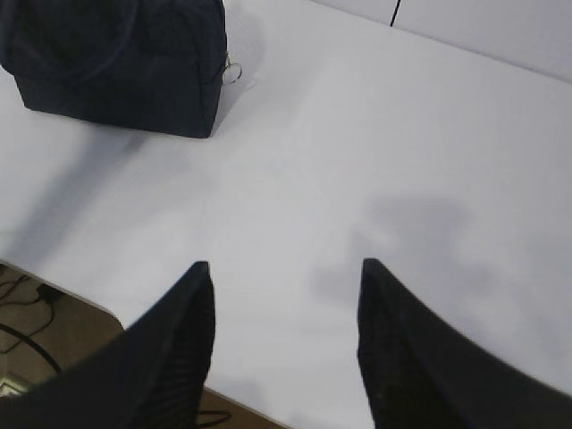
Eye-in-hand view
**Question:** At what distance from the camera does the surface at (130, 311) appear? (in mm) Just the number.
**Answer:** 418

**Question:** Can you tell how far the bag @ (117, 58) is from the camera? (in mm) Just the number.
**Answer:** 443

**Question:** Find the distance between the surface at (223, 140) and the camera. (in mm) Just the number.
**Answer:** 542

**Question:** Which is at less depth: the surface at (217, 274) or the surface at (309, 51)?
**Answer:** surface at (217, 274)

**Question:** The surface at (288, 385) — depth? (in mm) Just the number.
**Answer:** 394

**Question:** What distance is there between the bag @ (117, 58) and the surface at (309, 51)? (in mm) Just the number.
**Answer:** 297

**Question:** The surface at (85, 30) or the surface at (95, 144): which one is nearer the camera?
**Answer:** surface at (85, 30)

